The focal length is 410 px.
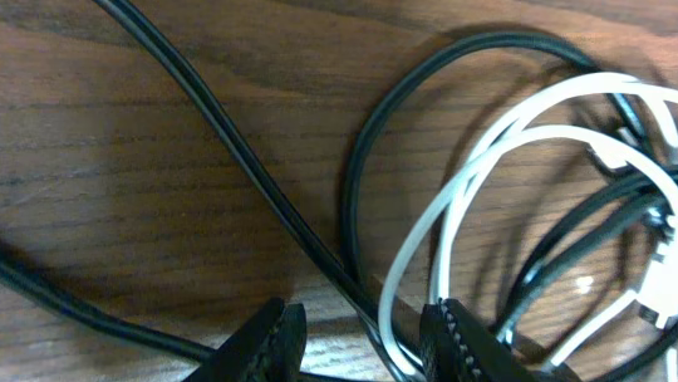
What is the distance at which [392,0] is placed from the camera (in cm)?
10.5

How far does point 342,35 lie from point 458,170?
0.049m

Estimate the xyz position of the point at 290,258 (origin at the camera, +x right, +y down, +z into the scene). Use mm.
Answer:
(-12, 17, 106)

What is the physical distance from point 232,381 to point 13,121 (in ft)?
0.234

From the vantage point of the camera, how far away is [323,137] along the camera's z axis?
0.344 feet

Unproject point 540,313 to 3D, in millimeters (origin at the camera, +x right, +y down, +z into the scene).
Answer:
(66, 40, 129)

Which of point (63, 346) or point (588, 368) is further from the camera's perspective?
point (588, 368)

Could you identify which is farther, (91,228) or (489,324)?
(489,324)

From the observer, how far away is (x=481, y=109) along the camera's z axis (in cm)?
11.6

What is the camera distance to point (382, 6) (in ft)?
0.343

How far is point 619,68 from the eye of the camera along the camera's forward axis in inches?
5.03

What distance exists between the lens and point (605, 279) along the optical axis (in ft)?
0.445

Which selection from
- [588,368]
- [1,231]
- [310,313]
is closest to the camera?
[1,231]

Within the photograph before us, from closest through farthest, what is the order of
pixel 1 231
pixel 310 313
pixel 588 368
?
pixel 1 231
pixel 310 313
pixel 588 368

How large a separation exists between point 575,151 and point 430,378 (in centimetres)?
8.5

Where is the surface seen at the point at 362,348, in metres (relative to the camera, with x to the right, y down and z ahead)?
(0.007, 0.044, 0.115)

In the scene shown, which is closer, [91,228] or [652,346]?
[91,228]

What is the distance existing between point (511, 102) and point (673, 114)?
70 mm

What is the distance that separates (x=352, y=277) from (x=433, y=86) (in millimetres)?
56

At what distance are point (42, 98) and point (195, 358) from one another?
6.6 cm

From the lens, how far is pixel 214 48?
96mm

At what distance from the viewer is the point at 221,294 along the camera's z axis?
0.103m

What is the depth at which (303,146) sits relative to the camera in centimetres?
10.4
